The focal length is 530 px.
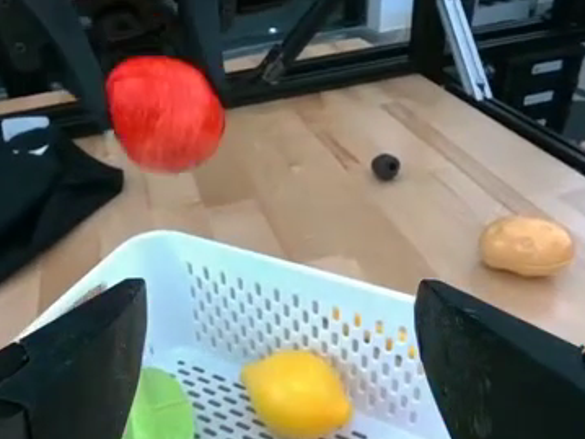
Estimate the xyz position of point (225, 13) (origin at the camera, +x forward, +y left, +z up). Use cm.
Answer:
(22.9, 3.0, 9.1)

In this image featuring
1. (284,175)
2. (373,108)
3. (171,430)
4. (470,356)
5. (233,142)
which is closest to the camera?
(470,356)

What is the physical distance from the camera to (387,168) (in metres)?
0.486

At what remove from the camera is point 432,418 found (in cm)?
27.2

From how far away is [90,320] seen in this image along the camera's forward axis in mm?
80

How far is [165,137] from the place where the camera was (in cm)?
18.2

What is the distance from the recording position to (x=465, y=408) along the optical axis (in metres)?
0.091

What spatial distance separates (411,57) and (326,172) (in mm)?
281

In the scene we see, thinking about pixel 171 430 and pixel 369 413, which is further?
pixel 369 413

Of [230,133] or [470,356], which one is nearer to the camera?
[470,356]

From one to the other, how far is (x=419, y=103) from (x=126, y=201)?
1.176 feet

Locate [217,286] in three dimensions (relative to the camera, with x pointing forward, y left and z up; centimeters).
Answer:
(29.4, 4.3, -3.7)

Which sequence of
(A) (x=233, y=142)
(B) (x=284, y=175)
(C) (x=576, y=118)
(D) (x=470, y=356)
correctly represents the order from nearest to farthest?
1. (D) (x=470, y=356)
2. (B) (x=284, y=175)
3. (A) (x=233, y=142)
4. (C) (x=576, y=118)

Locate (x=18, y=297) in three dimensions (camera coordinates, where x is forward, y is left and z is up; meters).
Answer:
(0.376, 0.206, -0.059)

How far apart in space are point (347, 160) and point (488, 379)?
1.479 ft

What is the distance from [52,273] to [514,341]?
388 mm

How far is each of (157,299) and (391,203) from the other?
0.236 metres

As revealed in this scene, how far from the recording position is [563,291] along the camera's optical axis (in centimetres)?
37.1

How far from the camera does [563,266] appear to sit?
1.206ft

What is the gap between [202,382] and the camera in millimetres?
308

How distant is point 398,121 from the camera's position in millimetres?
596

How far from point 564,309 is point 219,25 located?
28.4 cm

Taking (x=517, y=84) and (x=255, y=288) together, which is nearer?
(x=255, y=288)
